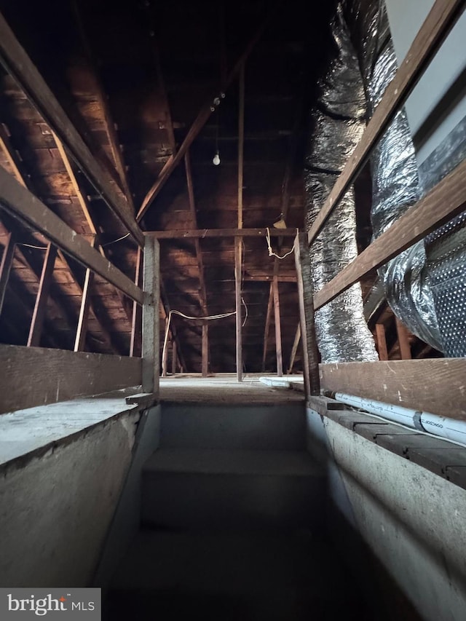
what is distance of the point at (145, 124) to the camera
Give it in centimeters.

Approx. 222.2 cm

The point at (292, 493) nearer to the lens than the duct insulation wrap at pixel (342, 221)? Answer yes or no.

Yes

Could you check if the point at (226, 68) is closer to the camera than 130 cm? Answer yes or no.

No

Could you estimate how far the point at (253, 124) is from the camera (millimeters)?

Approx. 2263 mm

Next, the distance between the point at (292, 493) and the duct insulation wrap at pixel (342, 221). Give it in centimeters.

Approx. 126.9 cm

